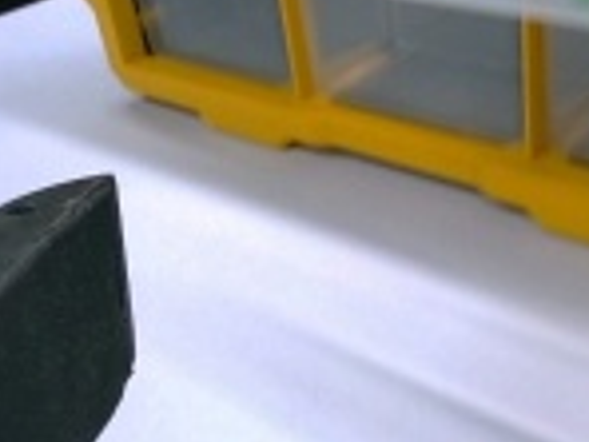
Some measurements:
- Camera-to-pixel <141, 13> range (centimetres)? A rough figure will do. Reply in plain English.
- Maybe 46 cm.
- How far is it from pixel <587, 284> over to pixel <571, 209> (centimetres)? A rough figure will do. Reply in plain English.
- Just about 3 cm.
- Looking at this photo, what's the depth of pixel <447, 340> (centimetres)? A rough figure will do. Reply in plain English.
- 28 cm or so.
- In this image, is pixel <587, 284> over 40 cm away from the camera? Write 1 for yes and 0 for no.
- 0
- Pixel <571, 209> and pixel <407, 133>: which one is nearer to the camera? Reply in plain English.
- Going with pixel <571, 209>.
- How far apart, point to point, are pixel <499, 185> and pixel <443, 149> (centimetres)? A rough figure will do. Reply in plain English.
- I get 3 cm.
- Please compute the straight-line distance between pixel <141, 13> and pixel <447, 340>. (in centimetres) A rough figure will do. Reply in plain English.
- Around 27 cm, point to point.
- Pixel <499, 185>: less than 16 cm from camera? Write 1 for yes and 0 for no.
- 0
